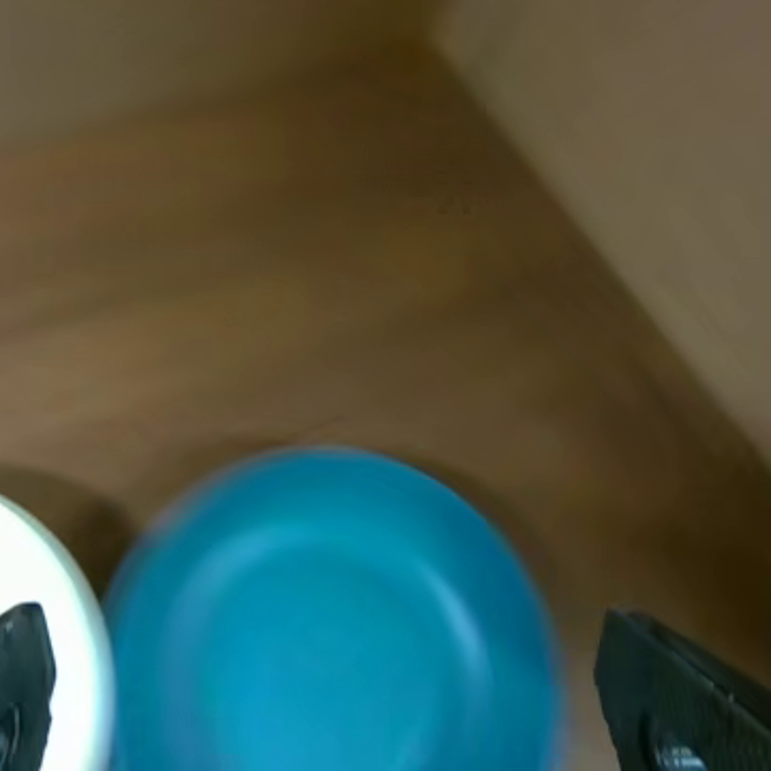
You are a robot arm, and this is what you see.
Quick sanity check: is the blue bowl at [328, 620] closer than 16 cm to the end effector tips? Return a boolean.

false

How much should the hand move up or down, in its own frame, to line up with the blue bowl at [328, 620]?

18.3 cm down

